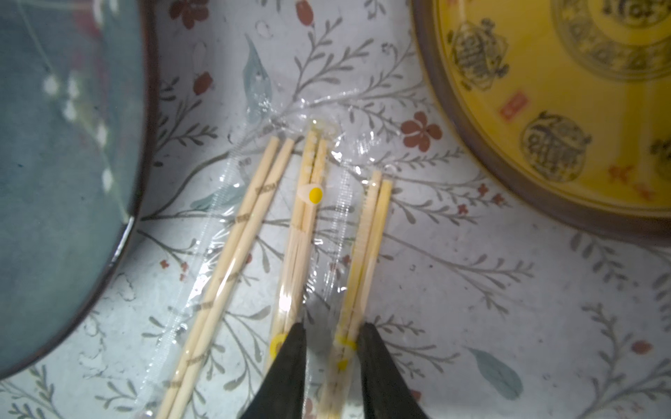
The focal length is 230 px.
L/R offset from the jaws to the yellow plate at x=550, y=79 (centimeters; use signs: + is left): -7.5
L/R offset from the jaws to the blue-grey plate at x=78, y=60 (centimeters; positive means left): 10.1
Wrist-cam up/down from the gripper's centerline toward the blue-grey plate at x=78, y=60: up
the yellow plate at x=550, y=79 depth from viewpoint (centimeters): 8.1
gripper advance needed to reach the blue-grey plate at x=78, y=60 (centimeters): 4.2
